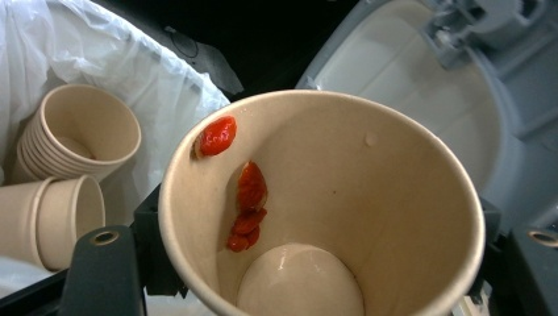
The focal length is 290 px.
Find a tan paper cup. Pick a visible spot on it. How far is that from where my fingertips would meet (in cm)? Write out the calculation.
Where the fingertips would meet: pixel (301, 174), depth ≈ 11.2 cm
Tan paper cup: pixel (355, 233), depth ≈ 13.0 cm
Ahead = object depth - fingertip depth = 13.0 - 11.2 = 1.8 cm
Right of the fingertips ≈ 2.6 cm
Down from the fingertips ≈ 2.8 cm
Total distance = √(ahead² + right² + down²) = √(1.8² + 2.6² + 2.8²) = 4.2 cm
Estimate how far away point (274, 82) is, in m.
1.546
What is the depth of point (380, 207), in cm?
10.9
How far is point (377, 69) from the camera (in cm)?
20.5
